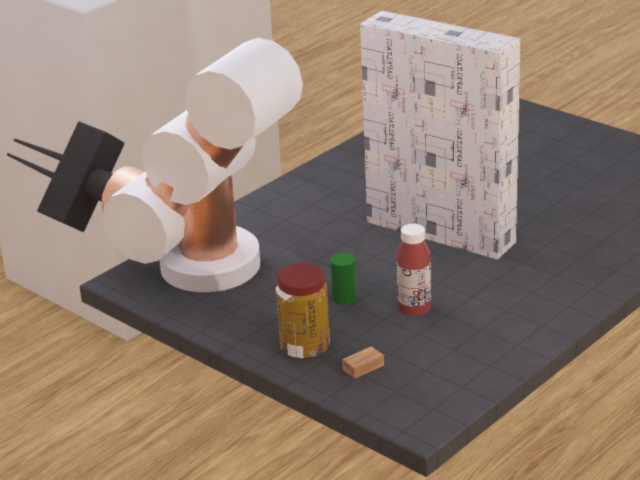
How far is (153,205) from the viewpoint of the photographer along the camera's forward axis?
2.01 metres

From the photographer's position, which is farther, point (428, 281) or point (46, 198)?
point (46, 198)

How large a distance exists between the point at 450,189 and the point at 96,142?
507 mm

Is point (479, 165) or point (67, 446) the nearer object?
point (479, 165)

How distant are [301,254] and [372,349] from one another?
0.949 ft

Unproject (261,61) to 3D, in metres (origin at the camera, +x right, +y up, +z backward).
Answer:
(-0.075, 0.229, -1.915)

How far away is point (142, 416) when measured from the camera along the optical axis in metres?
3.08

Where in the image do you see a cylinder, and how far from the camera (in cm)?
(343, 278), 200.4 cm

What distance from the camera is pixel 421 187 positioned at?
2.13m

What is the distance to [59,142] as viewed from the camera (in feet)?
10.43

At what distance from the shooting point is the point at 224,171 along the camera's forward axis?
2.00 m

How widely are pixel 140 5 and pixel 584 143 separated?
1059 mm

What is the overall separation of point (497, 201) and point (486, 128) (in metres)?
0.11

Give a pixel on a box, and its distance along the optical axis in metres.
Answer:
(441,130), 2.062 metres

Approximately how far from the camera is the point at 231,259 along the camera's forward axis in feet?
6.81

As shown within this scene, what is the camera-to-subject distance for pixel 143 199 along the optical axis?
79.21 inches

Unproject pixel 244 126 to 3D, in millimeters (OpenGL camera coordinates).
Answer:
(-96, 144, -1893)

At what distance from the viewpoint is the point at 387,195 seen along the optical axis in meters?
2.17

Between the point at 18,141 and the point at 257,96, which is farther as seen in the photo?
the point at 18,141
